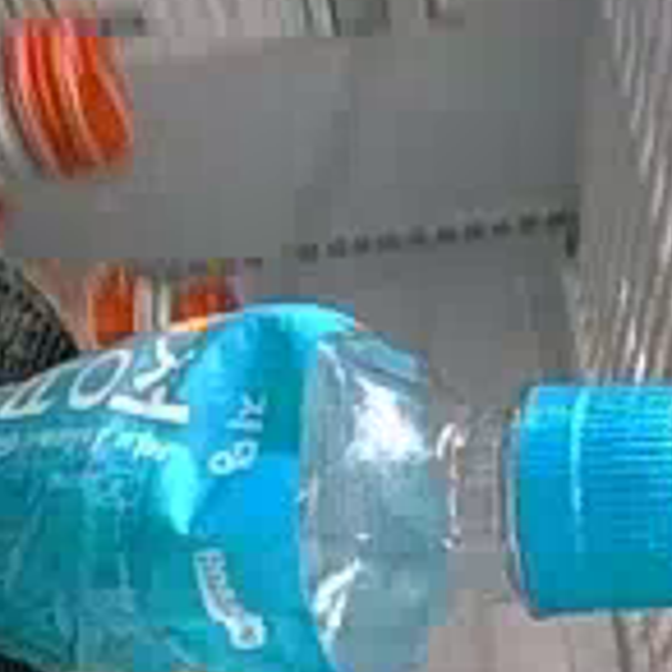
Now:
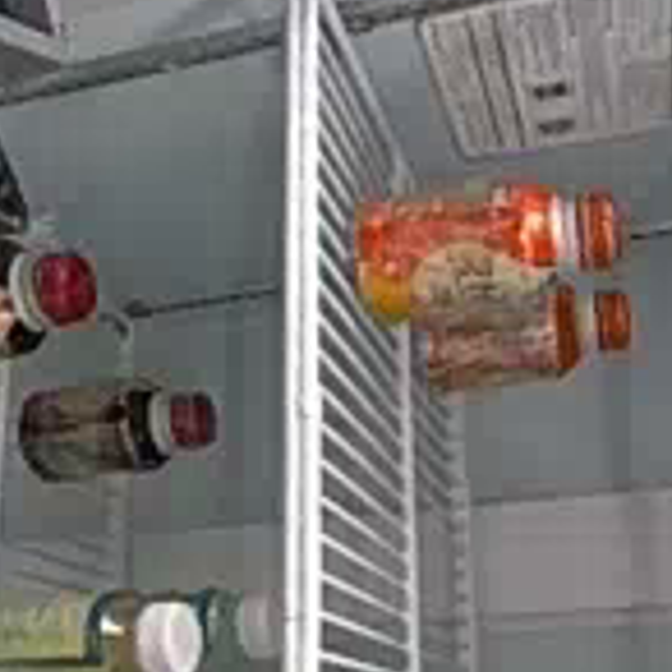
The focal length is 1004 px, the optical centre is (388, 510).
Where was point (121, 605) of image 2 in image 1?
out of view
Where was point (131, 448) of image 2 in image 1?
out of view
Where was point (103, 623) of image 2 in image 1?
out of view
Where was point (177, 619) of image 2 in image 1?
out of view
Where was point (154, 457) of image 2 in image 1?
out of view
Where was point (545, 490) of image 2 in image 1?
hidden
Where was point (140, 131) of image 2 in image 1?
out of view
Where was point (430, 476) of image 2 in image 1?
out of view
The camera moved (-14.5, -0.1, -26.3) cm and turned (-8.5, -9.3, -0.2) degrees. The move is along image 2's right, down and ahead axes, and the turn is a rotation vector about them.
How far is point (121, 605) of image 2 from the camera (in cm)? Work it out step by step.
Same point in image 1: out of view, so can't triangulate
Depth by eye: about 51.3 cm
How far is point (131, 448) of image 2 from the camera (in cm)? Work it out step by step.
Same point in image 1: out of view, so can't triangulate
Depth by eye: about 66.4 cm
